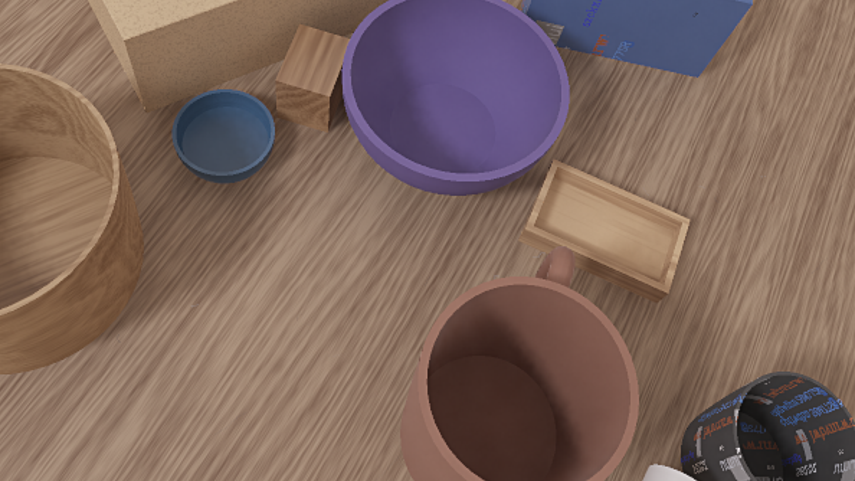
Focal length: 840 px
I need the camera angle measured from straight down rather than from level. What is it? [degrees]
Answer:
24
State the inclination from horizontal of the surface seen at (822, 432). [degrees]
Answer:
88
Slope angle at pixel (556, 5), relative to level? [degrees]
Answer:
90
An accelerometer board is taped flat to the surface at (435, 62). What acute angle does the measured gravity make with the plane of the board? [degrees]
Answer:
40
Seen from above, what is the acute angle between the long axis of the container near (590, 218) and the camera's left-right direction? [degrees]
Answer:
23
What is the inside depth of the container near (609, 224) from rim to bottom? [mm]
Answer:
12
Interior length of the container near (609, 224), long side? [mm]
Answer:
71
